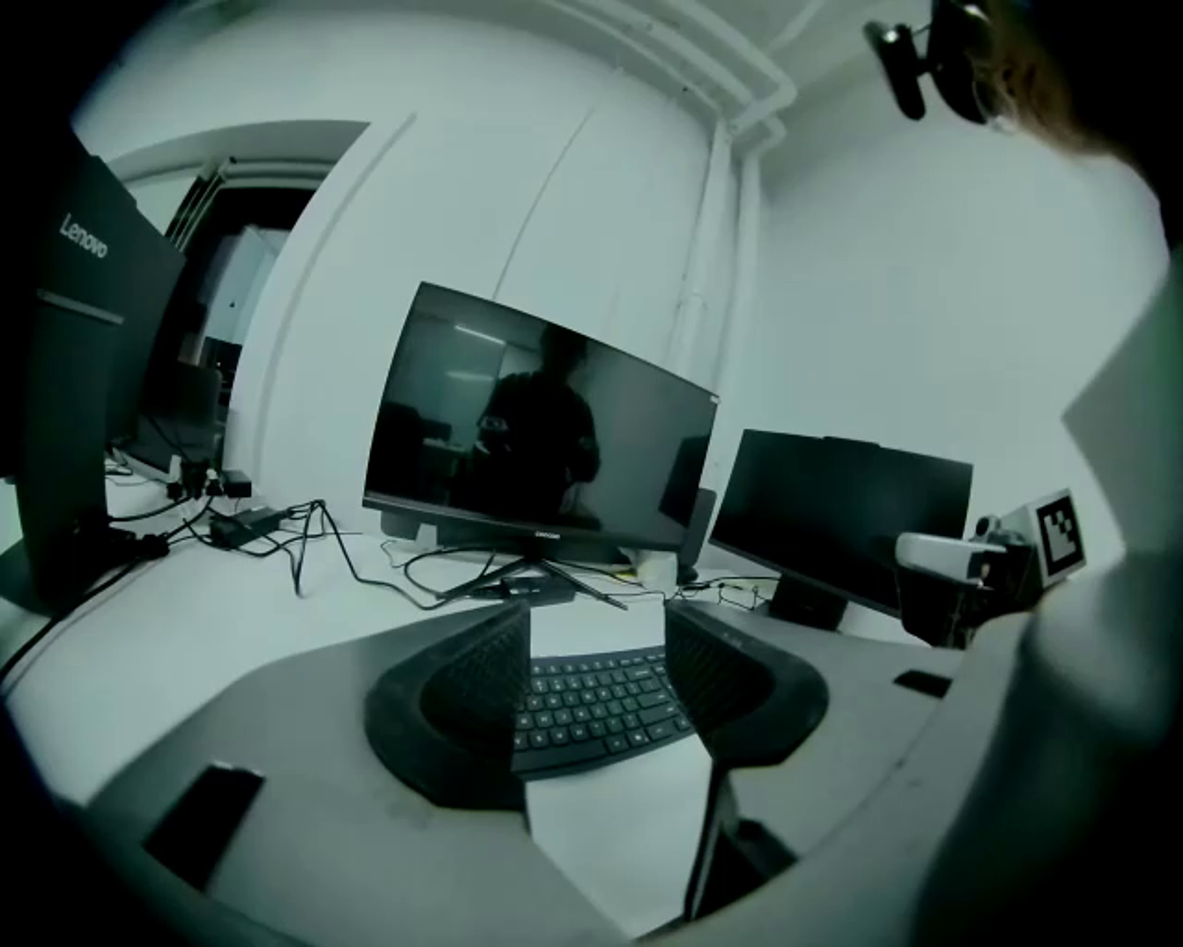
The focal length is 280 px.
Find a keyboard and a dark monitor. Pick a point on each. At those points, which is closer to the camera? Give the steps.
Keyboard: pixel (588, 711), depth ≈ 22.6 cm
Dark monitor: pixel (514, 426), depth ≈ 43.2 cm
Comparison: 22.6 < 43.2
Closer: keyboard
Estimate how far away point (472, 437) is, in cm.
41.0
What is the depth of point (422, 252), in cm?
49.1
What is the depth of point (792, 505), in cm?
55.2
